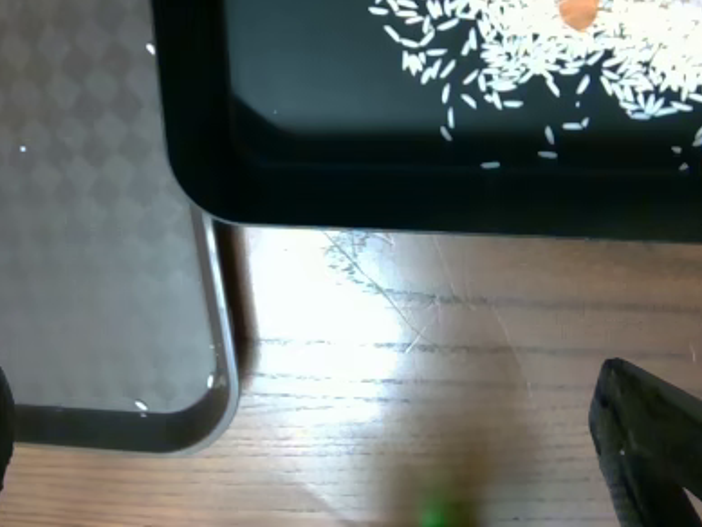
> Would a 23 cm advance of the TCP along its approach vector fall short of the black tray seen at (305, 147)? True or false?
False.
